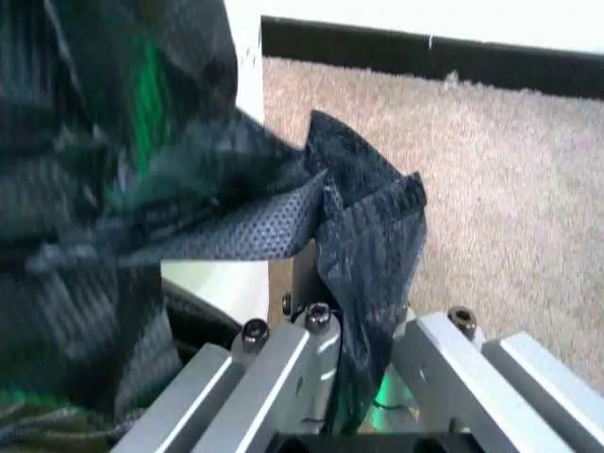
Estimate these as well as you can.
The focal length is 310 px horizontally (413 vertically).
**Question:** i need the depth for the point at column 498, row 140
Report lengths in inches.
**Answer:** 16.4 inches

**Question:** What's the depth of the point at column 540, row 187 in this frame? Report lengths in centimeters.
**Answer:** 38.2 centimeters

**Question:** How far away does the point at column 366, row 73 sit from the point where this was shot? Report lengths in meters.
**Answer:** 0.484 meters

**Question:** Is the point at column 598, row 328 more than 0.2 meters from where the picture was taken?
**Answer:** Yep

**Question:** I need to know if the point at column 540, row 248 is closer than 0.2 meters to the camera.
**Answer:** Nope

